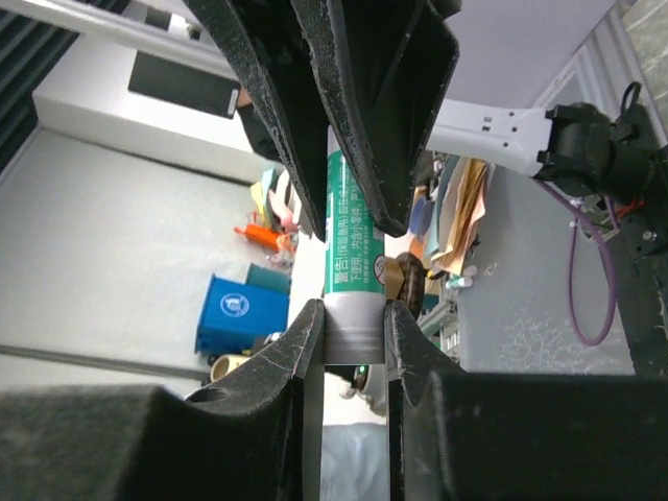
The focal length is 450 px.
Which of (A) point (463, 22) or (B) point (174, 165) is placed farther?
(B) point (174, 165)

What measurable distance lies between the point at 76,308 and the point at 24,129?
127.7cm

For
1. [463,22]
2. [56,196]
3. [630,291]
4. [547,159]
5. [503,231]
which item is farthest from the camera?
[56,196]

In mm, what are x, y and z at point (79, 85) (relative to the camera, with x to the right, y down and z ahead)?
(-1684, -1103, 3179)

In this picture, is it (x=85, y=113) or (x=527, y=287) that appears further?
(x=85, y=113)

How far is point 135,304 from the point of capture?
9.744ft

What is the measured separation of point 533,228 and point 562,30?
312 mm

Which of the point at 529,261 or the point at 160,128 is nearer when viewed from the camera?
the point at 529,261

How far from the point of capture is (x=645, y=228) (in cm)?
47.6

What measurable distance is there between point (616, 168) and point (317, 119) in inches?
17.56

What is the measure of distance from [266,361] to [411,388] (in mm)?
33

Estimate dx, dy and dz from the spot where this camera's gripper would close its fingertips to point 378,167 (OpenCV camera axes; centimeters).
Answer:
(0.4, -4.3, -1.0)

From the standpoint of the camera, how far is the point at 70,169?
10.639 ft

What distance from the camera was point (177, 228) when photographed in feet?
10.68

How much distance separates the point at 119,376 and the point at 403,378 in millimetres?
3065

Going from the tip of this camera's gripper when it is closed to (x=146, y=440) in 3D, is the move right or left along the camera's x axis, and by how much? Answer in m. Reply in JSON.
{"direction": "left", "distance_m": 0.026}

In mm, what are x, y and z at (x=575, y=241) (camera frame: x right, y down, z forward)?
(334, -12, 594)

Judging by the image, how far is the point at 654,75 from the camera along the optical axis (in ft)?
1.72

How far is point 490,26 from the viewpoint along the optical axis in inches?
26.60

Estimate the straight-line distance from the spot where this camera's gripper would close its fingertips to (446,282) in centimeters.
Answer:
83.2

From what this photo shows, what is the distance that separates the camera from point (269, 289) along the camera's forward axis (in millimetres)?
3043

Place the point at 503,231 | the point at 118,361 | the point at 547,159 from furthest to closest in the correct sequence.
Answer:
the point at 118,361 → the point at 503,231 → the point at 547,159

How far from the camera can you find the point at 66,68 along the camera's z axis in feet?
10.54

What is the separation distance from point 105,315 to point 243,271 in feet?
2.85

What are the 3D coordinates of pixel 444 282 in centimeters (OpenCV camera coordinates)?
(24.5, 7.1, 98.8)

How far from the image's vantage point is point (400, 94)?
0.15 m

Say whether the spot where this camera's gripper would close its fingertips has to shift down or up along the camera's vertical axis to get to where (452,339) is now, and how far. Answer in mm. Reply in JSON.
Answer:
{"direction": "down", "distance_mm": 162}
